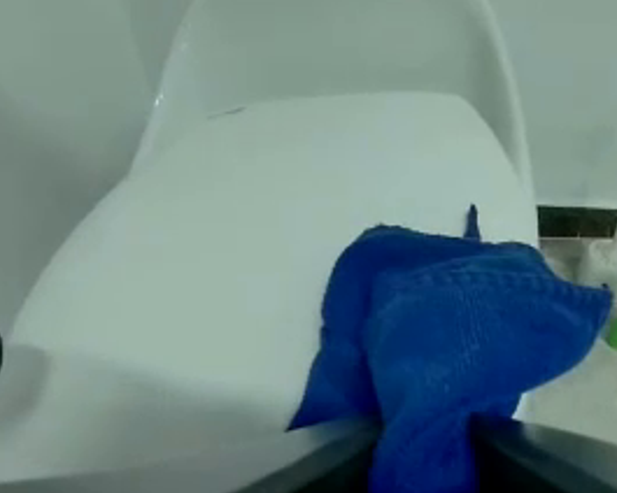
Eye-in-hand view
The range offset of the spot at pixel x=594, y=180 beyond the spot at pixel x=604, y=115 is 3.7 in.
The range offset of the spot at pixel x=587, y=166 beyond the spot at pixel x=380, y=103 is 10.4 in.
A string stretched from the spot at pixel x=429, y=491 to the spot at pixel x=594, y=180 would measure 32.4 in.
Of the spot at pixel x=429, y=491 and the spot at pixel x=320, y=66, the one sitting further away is the spot at pixel x=320, y=66.
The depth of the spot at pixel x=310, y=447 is 3.3 in.
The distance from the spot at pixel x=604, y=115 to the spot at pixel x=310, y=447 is 30.6 in.
